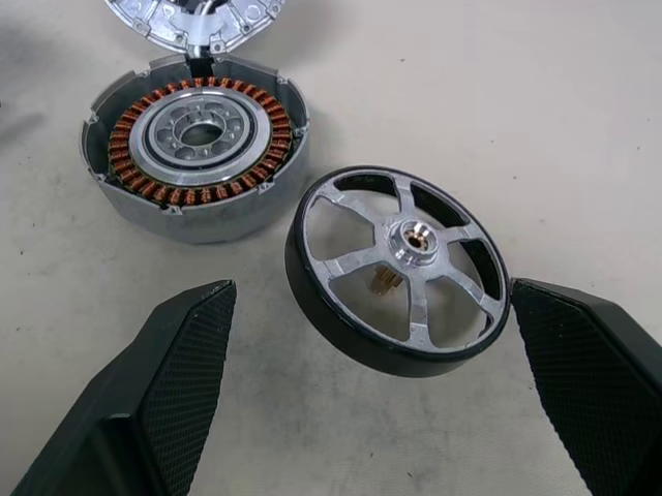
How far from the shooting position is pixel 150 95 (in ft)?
0.56

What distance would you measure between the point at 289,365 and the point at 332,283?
0.115 feet

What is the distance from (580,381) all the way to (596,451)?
1.1cm

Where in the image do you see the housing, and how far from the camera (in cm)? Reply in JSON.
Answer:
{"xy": [196, 135], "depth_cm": 16.4}

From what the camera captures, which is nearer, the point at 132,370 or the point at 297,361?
the point at 132,370

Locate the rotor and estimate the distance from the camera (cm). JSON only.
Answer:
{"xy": [398, 272], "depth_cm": 13.1}

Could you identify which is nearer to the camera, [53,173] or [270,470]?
[270,470]

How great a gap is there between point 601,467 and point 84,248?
16.6 centimetres

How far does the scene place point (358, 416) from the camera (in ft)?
0.43

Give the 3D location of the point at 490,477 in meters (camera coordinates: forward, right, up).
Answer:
(0.123, 0.050, -0.070)

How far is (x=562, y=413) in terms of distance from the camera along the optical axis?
8.0 centimetres

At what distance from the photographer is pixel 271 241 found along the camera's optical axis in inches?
6.31

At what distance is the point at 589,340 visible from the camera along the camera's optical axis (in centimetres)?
7.2

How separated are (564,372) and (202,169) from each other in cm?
12.9

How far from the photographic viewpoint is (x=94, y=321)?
0.451 ft

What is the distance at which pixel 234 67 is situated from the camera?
0.18 metres

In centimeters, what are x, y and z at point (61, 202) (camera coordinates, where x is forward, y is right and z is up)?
(16.2, -10.7, 1.9)

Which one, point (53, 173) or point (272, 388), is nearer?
point (272, 388)

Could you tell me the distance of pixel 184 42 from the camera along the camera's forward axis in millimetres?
177
